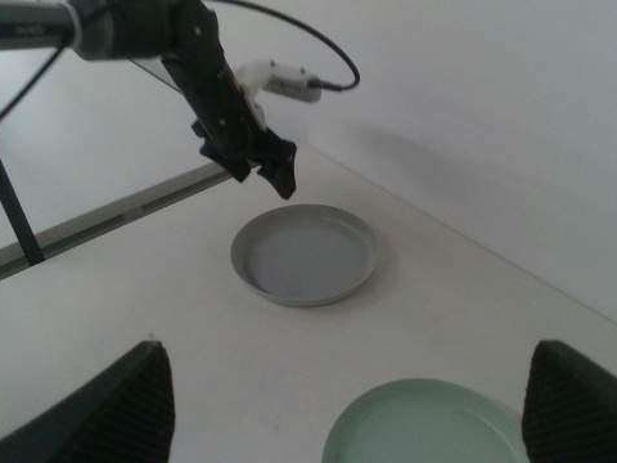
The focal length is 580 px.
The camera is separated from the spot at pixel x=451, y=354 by 609 millimetres.
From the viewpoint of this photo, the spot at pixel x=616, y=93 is 537 millimetres away.
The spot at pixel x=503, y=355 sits 610 millimetres from the camera.
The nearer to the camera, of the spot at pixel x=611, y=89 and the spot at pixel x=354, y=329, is the spot at pixel x=611, y=89.
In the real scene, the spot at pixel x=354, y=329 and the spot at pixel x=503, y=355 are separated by 158 millimetres, point to point.
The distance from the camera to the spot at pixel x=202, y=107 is 573 millimetres.
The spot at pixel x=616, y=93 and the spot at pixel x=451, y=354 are 298 millimetres apart.
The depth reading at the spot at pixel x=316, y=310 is 657 millimetres.
